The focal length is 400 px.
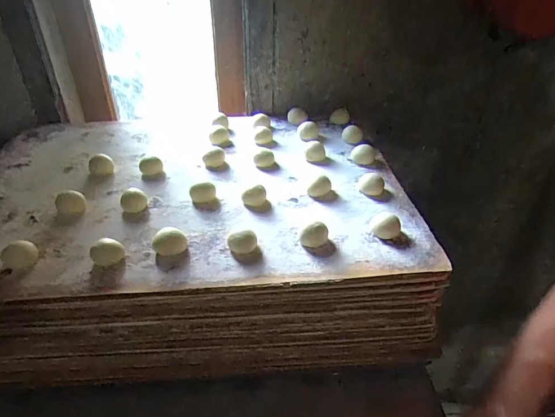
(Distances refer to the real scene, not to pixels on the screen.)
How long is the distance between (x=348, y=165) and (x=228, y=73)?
330mm

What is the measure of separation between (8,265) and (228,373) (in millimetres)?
278

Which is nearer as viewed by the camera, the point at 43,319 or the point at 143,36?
the point at 43,319

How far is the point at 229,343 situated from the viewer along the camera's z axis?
45.6 centimetres

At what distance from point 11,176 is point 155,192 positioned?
0.779ft

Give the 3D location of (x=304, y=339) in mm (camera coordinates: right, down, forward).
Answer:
(32, 153, 460)

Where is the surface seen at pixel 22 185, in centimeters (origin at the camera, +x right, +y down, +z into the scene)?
(-37.0, -3.4, 56.7)

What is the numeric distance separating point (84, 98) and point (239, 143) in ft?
1.300

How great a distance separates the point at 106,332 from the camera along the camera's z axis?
0.429 m

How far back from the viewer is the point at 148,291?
0.396 metres

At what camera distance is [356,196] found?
53.1 centimetres

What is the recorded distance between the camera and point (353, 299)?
0.424 meters

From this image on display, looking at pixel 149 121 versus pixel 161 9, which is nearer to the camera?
pixel 161 9

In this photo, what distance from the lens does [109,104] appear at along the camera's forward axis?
0.870 meters

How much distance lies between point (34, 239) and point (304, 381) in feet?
1.206

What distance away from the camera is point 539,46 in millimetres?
705

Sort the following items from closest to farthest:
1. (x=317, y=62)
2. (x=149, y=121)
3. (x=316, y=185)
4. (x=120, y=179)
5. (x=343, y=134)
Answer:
(x=316, y=185), (x=120, y=179), (x=343, y=134), (x=317, y=62), (x=149, y=121)

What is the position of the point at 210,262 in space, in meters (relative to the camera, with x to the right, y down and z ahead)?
(-0.073, 0.059, 0.428)

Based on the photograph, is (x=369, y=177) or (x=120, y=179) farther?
(x=120, y=179)

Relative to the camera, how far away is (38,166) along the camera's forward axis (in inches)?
24.30

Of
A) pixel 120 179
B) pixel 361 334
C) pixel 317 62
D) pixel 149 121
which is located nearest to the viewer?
pixel 361 334

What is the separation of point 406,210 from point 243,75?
0.425 m

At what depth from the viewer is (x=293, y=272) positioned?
41.3cm
